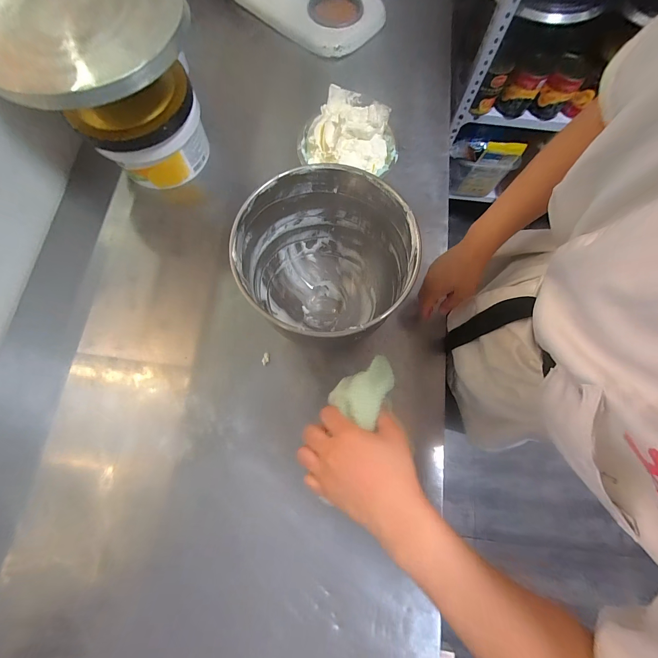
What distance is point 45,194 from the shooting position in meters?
0.602

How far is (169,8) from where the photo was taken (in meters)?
0.407

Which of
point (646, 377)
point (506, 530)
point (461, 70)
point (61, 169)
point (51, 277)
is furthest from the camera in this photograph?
point (506, 530)

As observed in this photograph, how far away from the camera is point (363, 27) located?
2.350 feet

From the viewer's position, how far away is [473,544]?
106.9cm

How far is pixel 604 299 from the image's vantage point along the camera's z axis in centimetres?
21.1

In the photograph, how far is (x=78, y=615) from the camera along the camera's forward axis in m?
0.436

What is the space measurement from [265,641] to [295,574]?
90mm

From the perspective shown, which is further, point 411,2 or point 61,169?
point 411,2

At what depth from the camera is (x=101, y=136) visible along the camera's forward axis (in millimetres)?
483

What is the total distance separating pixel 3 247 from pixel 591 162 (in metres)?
0.946

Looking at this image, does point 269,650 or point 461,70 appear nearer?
point 269,650

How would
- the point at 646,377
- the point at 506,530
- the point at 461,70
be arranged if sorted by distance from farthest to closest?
the point at 506,530 > the point at 461,70 > the point at 646,377

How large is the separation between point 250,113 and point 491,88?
0.672 meters

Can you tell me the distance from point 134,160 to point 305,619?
788 mm

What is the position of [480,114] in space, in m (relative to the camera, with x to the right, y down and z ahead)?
(0.458, -0.647, 0.903)

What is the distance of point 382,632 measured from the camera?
1.413ft

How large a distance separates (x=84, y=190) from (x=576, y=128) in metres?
0.912

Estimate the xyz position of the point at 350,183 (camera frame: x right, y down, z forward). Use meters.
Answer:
(0.029, -0.198, 0.407)

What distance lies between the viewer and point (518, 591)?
24.1 cm

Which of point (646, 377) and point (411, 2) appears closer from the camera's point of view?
point (646, 377)

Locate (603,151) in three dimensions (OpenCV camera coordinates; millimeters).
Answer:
(195, -126, 213)

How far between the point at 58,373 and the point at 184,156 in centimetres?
61.0
